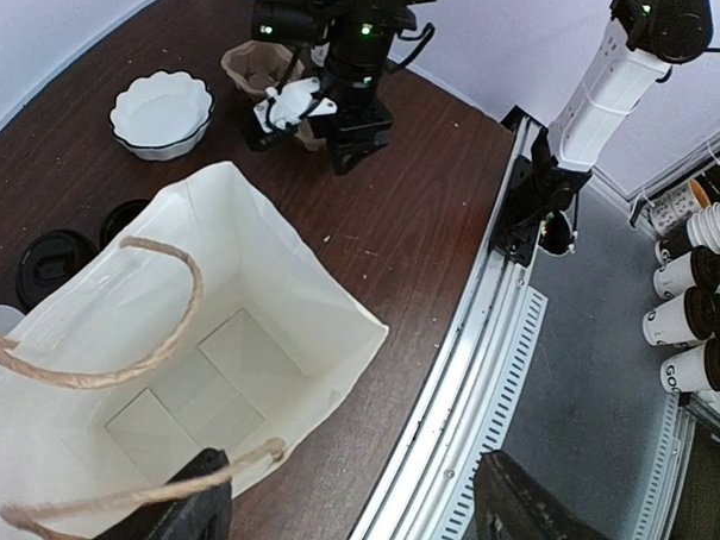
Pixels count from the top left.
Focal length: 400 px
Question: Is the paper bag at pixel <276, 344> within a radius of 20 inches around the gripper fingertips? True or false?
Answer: True.

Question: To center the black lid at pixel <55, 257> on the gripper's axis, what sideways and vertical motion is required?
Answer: 257 millimeters left, then 23 millimeters down.

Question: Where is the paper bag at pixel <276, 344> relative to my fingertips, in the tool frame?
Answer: 83 millimeters left, then 164 millimeters down, then 287 millimeters forward.

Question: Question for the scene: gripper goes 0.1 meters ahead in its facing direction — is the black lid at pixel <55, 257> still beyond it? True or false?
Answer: True.

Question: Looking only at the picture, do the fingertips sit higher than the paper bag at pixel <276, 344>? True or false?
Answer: False.

